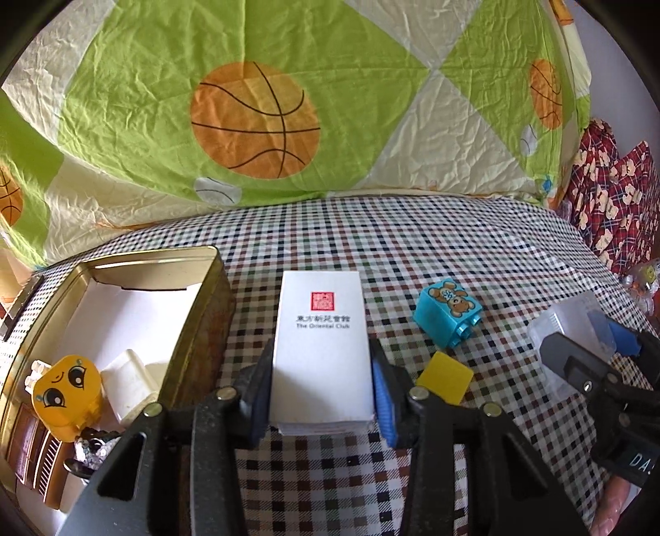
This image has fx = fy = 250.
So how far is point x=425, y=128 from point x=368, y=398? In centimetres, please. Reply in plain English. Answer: Best guess: 35.0 centimeters.
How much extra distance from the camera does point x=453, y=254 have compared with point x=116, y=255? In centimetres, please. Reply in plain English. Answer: Point x=453, y=254 is farther by 6.9 centimeters.
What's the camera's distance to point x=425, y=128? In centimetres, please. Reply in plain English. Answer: I'd estimate 28.5 centimeters.
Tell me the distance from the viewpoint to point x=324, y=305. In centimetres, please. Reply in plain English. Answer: About 11.5 centimeters.
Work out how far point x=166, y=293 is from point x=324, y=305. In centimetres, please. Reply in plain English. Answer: 17.5 centimeters
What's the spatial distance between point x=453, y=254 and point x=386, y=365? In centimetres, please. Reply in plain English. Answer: Around 21.2 centimeters, point to point.
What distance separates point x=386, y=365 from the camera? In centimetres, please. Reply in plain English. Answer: I'd say 9.4 centimeters.
